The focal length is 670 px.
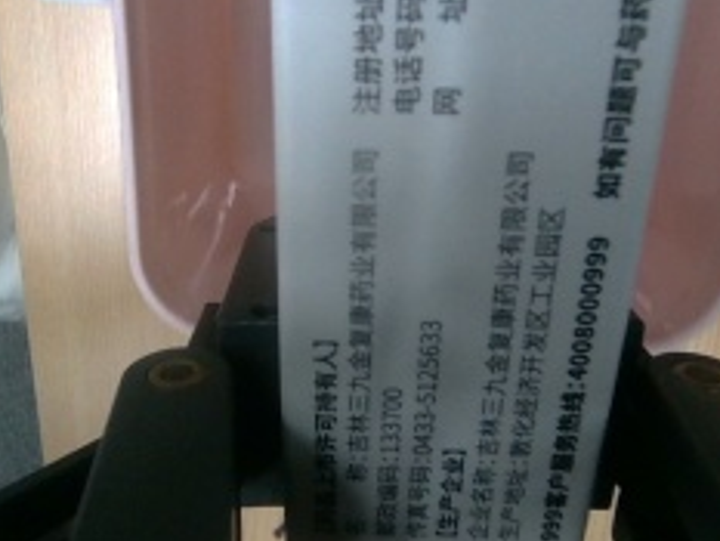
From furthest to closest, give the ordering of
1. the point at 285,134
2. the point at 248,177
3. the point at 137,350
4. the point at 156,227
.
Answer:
1. the point at 137,350
2. the point at 248,177
3. the point at 156,227
4. the point at 285,134

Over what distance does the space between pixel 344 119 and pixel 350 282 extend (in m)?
0.016

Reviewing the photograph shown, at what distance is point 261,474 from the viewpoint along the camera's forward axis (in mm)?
83

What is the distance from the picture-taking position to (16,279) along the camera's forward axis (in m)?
0.358

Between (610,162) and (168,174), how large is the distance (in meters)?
0.158

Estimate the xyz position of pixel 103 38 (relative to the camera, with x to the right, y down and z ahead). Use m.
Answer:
(-0.105, -0.095, 0.265)

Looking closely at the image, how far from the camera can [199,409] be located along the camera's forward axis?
6.9cm

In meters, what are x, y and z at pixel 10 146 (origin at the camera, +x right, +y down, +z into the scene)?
(-0.154, -0.054, 0.286)

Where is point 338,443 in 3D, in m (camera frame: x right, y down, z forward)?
(-0.002, 0.019, 0.074)

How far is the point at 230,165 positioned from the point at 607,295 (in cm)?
21.3

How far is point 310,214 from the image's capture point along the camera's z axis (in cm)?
6.3

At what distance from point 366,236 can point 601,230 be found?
22 mm

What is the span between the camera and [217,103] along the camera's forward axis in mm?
249

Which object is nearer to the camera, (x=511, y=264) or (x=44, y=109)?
(x=511, y=264)

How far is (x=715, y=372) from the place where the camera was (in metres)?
0.077

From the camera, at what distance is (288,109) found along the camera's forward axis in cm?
5.9

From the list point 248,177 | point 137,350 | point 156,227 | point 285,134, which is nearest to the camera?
point 285,134

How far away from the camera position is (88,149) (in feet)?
0.939

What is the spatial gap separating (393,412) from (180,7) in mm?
169

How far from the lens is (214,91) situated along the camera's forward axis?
0.245m

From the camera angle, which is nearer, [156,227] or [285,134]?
[285,134]

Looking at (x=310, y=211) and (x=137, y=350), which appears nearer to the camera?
(x=310, y=211)
